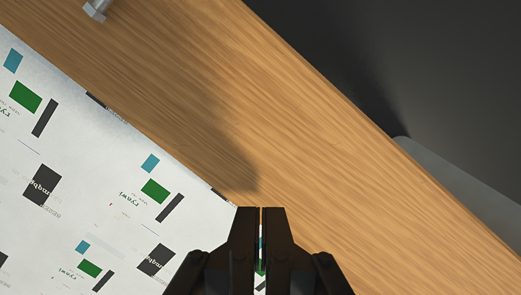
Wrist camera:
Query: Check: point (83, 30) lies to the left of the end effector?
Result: Yes.
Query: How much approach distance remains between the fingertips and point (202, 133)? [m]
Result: 0.014 m or so.
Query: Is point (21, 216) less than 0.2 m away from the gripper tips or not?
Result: Yes.
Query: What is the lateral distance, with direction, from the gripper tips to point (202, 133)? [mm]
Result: Roughly 29 mm to the left.
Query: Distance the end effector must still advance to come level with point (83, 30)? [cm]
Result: 1.5 cm forward.
